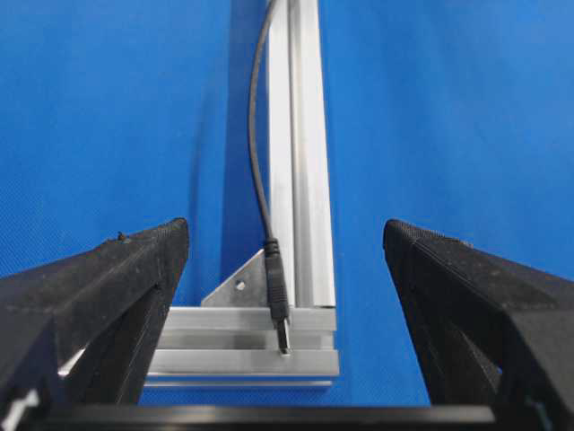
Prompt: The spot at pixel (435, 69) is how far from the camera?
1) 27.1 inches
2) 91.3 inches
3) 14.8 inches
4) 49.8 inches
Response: 3)

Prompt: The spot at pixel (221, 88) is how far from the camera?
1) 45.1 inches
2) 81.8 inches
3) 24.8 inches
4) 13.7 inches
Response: 4)

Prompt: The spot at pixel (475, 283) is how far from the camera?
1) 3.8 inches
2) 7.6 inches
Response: 1)

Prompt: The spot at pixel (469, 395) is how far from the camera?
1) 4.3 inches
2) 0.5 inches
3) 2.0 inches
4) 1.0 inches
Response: 1)

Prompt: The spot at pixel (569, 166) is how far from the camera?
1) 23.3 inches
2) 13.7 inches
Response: 2)

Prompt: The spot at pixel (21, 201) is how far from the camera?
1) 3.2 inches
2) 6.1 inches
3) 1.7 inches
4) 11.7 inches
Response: 4)

